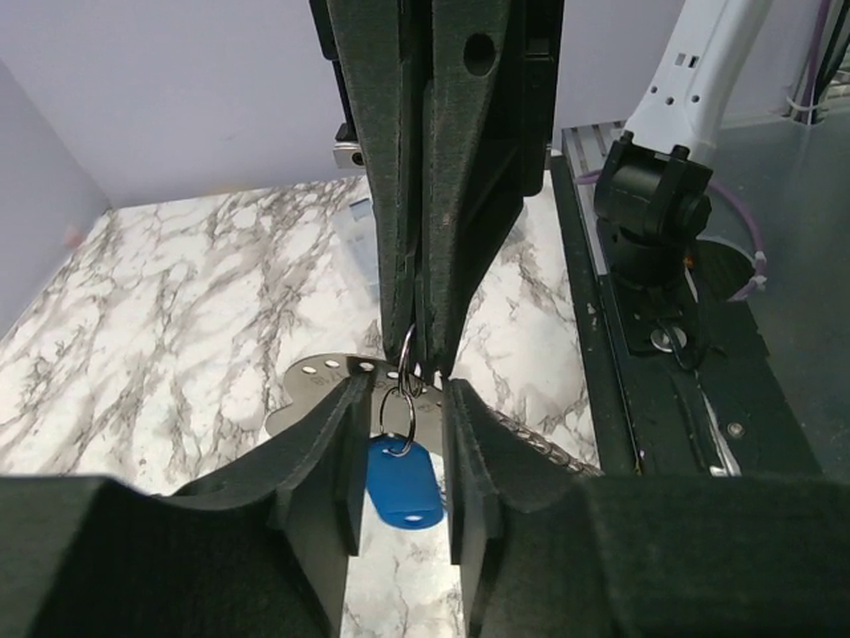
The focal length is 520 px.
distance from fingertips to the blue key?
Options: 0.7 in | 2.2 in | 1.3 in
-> 1.3 in
